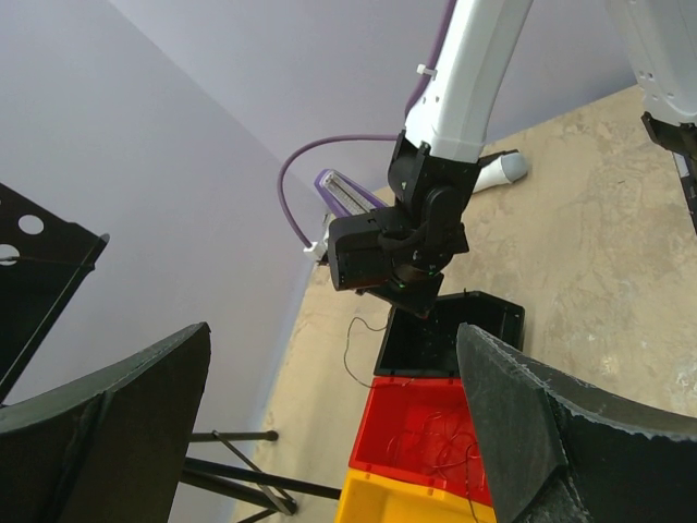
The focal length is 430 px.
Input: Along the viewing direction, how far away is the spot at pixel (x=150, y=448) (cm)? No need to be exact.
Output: 10 centimetres.
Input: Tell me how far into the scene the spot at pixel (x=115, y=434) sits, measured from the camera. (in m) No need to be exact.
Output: 0.09 metres.
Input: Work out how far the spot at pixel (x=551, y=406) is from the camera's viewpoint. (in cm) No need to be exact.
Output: 8 centimetres.
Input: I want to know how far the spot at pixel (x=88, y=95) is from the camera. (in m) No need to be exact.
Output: 0.74 metres.
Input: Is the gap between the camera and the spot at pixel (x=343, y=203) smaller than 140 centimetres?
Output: Yes.
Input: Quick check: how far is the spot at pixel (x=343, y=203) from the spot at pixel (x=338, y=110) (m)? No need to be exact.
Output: 0.25 metres.
